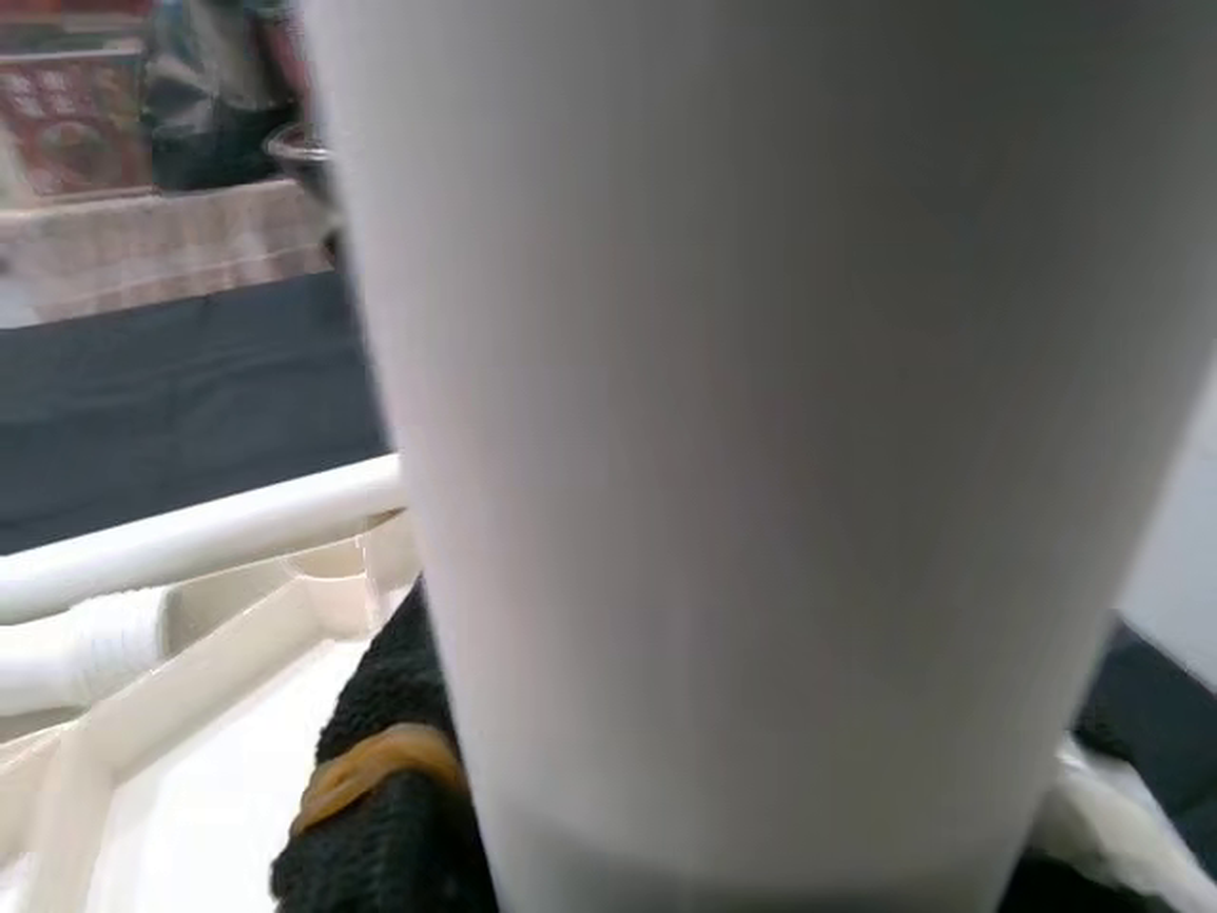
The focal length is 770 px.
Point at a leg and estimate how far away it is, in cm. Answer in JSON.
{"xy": [761, 438], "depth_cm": 4.7}
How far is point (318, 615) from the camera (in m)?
0.34
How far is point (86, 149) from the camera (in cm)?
92.6
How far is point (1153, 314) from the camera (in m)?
0.04
